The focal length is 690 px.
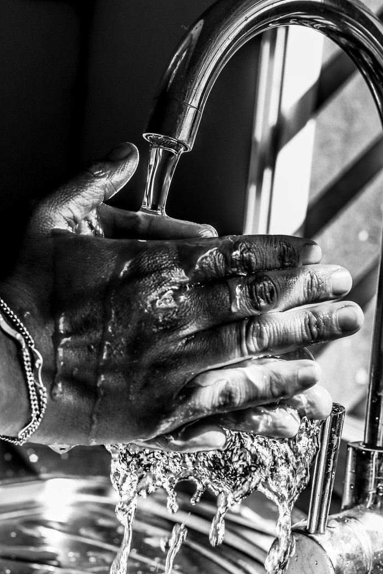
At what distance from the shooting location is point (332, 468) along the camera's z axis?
0.52 metres

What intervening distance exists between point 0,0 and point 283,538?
3.17 ft

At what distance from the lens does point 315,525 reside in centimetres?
52

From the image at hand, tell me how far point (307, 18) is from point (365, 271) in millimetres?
874

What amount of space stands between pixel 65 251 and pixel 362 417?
3.18ft

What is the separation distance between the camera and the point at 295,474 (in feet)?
1.69

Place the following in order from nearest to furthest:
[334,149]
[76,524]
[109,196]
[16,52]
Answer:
[109,196] < [76,524] < [16,52] < [334,149]

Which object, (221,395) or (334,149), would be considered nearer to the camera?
(221,395)

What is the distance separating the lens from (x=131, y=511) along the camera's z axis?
0.54m

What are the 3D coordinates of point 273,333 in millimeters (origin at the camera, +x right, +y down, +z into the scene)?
(51, 29, 438)

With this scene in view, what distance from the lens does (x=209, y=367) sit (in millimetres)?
432

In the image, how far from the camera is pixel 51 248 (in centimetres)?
45

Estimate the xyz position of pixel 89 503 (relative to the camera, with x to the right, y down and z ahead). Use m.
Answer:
(-0.14, 0.29, 0.93)

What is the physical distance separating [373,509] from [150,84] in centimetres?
89

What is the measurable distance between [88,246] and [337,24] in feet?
0.85

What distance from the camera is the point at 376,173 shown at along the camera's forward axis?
1354mm

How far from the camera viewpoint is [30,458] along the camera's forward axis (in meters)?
1.01

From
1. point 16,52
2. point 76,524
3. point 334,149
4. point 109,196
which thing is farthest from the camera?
point 334,149

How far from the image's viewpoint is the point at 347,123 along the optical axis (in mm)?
1338

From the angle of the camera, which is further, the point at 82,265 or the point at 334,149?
the point at 334,149

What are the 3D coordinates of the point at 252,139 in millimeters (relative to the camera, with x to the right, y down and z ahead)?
(118, -285, 1350)

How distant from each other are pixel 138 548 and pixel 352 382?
25.9 inches

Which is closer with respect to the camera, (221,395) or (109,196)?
(221,395)
